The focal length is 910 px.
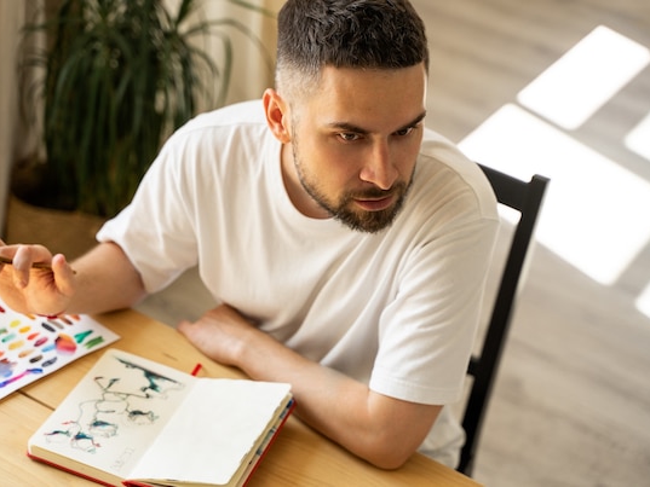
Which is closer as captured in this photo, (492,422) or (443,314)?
(443,314)

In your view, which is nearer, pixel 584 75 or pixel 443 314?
pixel 443 314

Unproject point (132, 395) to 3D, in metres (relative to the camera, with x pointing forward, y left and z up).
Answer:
(1.31, 0.28, -0.22)

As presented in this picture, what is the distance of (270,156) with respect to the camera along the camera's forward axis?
1457mm

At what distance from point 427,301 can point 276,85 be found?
1.29ft

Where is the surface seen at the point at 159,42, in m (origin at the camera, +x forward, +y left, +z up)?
(2.36, 0.43, 0.52)

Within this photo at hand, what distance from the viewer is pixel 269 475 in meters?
1.24

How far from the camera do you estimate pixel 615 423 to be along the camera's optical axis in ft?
7.95

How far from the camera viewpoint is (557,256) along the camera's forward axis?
2.93 metres

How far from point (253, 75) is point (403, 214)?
1.49 m

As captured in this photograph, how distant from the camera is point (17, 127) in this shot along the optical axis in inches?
103

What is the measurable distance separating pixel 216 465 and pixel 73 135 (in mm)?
1404

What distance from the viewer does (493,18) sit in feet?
13.3

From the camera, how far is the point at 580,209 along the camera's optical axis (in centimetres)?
306

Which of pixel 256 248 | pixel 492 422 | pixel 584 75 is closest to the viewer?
pixel 256 248

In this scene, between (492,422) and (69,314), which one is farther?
(492,422)

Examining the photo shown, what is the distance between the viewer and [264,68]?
110 inches

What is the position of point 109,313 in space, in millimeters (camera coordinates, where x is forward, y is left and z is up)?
(1497, 353, -115)

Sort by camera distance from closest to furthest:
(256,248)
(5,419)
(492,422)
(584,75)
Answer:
(5,419) → (256,248) → (492,422) → (584,75)

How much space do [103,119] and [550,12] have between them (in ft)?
8.06

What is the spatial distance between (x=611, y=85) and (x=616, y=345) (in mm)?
1388

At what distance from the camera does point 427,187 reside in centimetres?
138

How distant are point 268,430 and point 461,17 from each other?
3130 mm
